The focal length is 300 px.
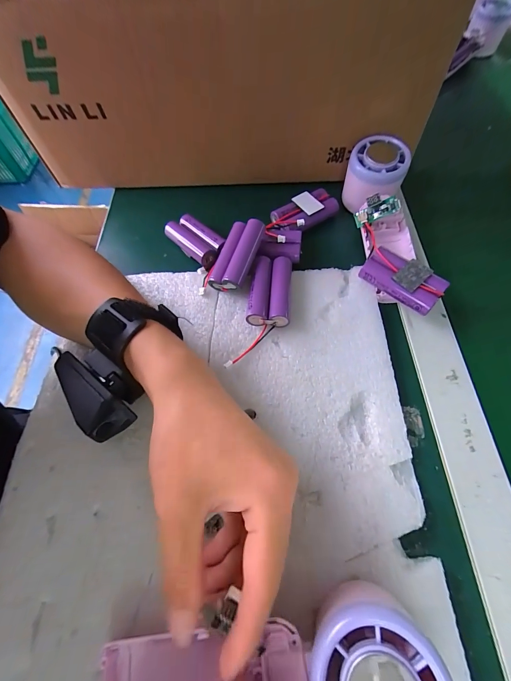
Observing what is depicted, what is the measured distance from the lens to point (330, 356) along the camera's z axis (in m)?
0.242

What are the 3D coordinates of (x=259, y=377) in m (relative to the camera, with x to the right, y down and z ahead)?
(0.003, 0.030, 0.237)

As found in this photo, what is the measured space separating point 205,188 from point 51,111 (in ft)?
0.516

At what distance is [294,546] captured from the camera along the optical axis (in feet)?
0.616

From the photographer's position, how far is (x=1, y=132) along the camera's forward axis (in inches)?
51.98

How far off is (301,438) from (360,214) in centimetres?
21.6

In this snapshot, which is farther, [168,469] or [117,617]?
[117,617]

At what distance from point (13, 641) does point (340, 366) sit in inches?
10.37

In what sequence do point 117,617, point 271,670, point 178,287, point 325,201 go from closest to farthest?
point 271,670, point 117,617, point 178,287, point 325,201

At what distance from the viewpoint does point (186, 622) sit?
0.438 ft

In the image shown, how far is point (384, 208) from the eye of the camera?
11.00 inches

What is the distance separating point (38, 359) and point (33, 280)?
3.487ft

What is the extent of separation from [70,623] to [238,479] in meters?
0.143

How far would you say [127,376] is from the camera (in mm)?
202

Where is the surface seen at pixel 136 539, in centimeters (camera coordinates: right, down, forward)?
(-7.7, 12.8, 19.2)

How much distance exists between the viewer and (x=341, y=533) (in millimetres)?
188

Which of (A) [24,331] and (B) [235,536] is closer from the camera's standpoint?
(B) [235,536]

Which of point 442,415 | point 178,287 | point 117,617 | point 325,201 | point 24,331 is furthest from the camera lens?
point 24,331

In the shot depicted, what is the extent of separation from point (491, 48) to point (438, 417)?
68.8 cm

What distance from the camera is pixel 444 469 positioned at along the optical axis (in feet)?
0.699

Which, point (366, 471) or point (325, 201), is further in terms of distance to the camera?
point (325, 201)

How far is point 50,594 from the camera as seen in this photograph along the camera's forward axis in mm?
179

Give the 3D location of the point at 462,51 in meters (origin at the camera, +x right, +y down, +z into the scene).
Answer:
(0.339, -0.473, 0.488)
